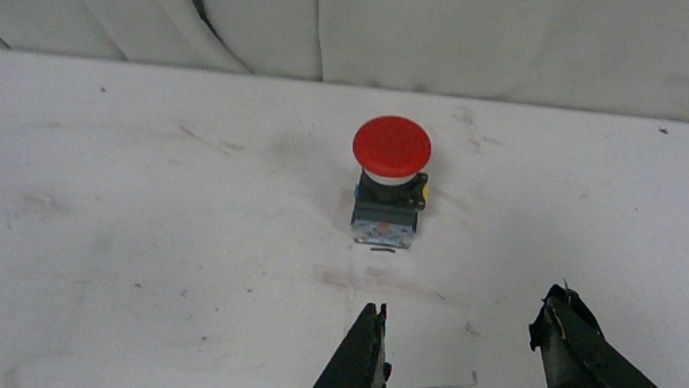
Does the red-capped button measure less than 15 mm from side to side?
No
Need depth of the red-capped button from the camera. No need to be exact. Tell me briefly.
About 261 mm.
